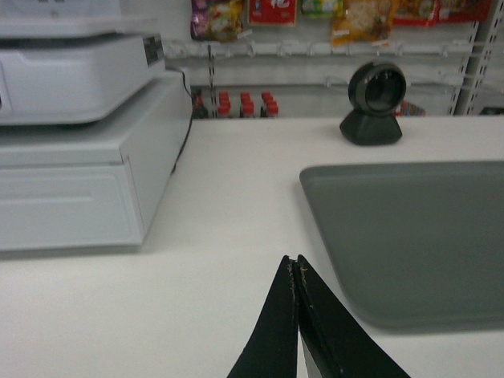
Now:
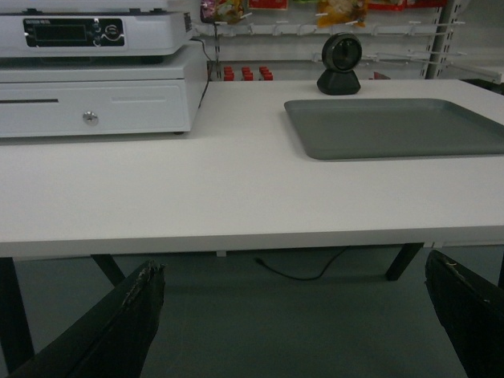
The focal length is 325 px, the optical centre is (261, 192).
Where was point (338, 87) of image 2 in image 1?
[371, 135]
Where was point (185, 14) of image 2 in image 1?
[149, 38]
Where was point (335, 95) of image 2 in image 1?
[368, 148]
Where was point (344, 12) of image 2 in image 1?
[364, 28]
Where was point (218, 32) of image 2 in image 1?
[212, 52]
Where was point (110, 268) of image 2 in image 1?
hidden
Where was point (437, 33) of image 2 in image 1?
[473, 54]
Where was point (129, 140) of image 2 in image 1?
[39, 256]
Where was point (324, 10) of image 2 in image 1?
[340, 27]
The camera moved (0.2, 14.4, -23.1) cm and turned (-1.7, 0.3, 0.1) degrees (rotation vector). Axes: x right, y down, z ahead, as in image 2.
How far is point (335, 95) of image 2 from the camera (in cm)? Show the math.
Same point in image 1: (368, 148)
Lens distortion: small
Without the rotation = (368, 148) rotated by (1.7, -0.3, -0.1) degrees = (367, 138)
Parallax in y = 138 - 95 = 43 px
Pixels from centre = 138 - 192 = -54 px
Depth = (focal length * move down - pixels from centre * move ahead) / parallax = (325 * 14.4 - (-54) * (-23.1)) / 43 = (4680 - 1247.4) / 43 = 3432.6 / 43 = 79.8 cm
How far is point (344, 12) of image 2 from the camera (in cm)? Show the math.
Same point in image 1: (364, 28)
Lens distortion: small
Without the rotation = (364, 28) rotated by (1.7, -0.3, -0.1) degrees = (363, 16)
Parallax in x = 363 - 344 = 19 px
Pixels from centre = 363 - 261 = 102 px
Depth = (focal length * move right - pixels from centre * move ahead) / parallax = (325 * 0.2 - 102 * (-23.1)) / 19 = (65 - (-2356.2)) / 19 = 2421.2 / 19 = 127.4 cm
